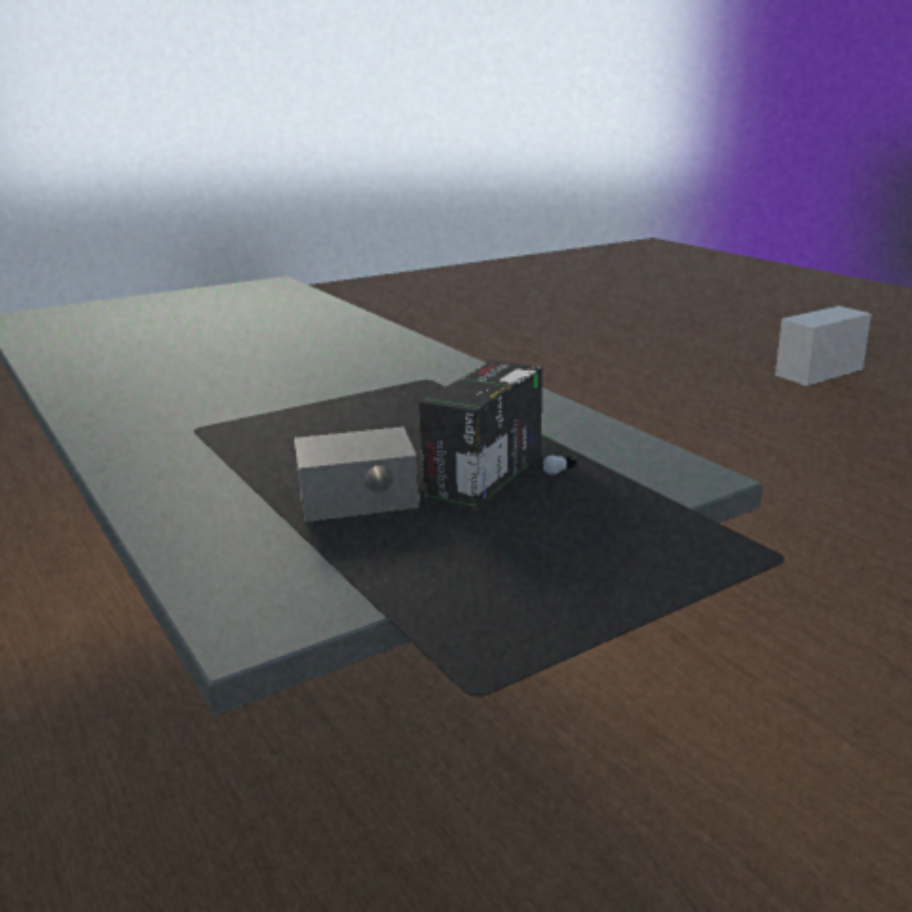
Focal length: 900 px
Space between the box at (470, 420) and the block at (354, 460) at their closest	0.8 centimeters
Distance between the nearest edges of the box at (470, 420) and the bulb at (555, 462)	2.0 centimeters
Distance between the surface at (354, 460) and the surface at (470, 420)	11.0 centimeters
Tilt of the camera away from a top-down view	67°
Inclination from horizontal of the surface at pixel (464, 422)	90°
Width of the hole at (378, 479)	2.7 centimeters
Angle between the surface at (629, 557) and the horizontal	0°
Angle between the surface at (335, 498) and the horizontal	90°
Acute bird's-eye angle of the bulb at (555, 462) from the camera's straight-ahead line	74°
